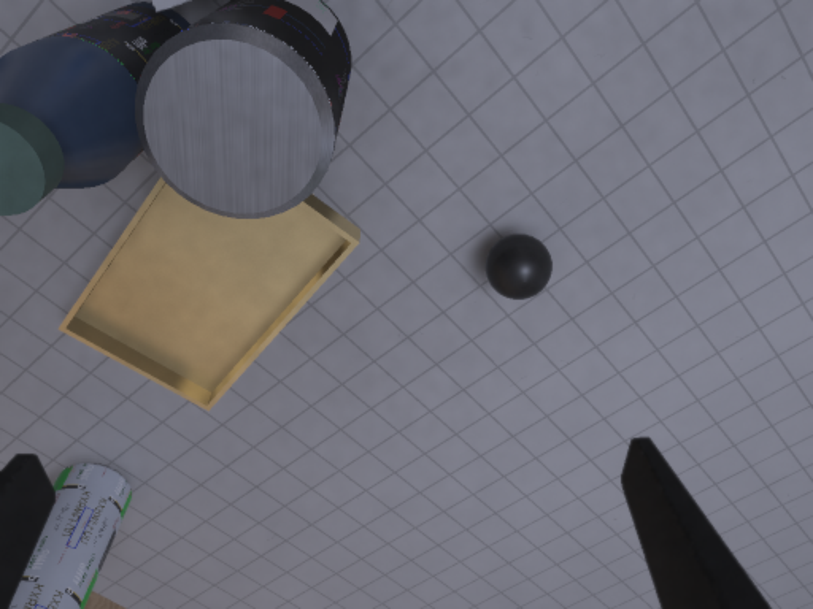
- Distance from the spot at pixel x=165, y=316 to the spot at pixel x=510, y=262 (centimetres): 21
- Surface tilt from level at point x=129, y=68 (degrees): 90
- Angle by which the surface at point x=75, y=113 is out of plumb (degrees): 22
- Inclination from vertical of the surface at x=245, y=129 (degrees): 90
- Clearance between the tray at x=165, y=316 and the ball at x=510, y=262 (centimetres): 7
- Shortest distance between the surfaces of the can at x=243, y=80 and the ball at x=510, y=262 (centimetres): 11
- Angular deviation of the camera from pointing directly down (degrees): 32
